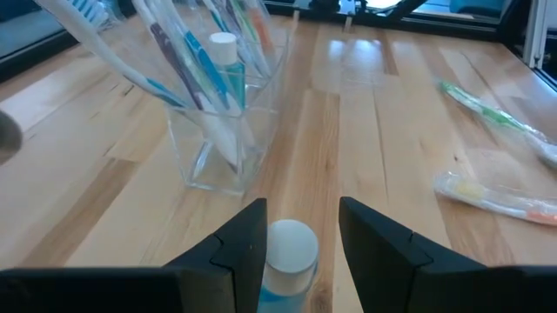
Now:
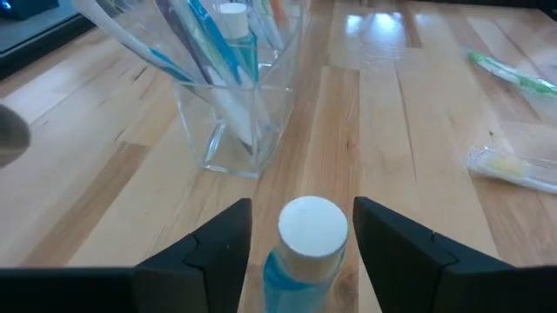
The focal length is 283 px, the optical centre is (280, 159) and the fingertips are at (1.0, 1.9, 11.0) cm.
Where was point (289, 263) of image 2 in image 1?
[269, 278]
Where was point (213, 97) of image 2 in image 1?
[202, 121]
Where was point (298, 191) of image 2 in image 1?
[280, 210]
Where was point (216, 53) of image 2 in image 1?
[206, 80]
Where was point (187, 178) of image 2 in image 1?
[174, 195]
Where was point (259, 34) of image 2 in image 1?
[247, 59]
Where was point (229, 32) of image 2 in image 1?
[218, 59]
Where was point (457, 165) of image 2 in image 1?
[425, 187]
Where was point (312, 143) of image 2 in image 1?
[294, 164]
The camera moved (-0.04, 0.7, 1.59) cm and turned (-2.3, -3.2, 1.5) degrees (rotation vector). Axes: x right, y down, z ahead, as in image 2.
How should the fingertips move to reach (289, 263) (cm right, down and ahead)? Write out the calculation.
Match in image 1: (269, 278)
Lens distortion: small
Without the rotation = (269, 278) rotated by (2.3, 3.2, -1.5) degrees = (288, 265)
Parallax in y = 265 - 263 = 2 px, too small to triangulate
Depth ≈ 9.1 cm
Right of the camera = (x - centre x) × depth / focal length = (289 - 280) × 9.1 / 283 = 0.3 cm
Down from the camera = (y - centre y) × depth / focal length = (263 - 159) × 9.1 / 283 = 3.3 cm
From the fingertips = (right, down, depth) - fingertips = (0.3, 3.3, 9.1) - (1.0, 1.9, 11.0) = (-0.7, 1.4, -1.9) cm
Is that point where the fingertips would close? yes
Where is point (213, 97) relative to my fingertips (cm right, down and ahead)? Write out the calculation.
Match in image 1: (202, 121)
Lens distortion: small
Without the rotation = (202, 121) rotated by (2.3, 3.2, -1.5) degrees = (217, 112)
Parallax in y = 112 - 97 = 15 px
Pixels from centre = 112 - 159 = -47 px
Depth = (focal length × move down - pixels from centre × move ahead) / parallax = (283 × 0.7 - (-47) × 1.59) / 15 = (198.1 - (-74.73)) / 15 = 272.83 / 15 = 18.2 cm
Right of the camera = (x - centre x) × depth / focal length = (213 - 280) × 18.2 / 283 = -4.3 cm
Down from the camera = (y - centre y) × depth / focal length = (97 - 159) × 18.2 / 283 = -4.0 cm
From the fingertips = (right, down, depth) - fingertips = (-4.3, -4.0, 18.2) - (1.0, 1.9, 11.0) = (-5.3, -5.9, 7.2) cm
Is that point where the fingertips would close? no
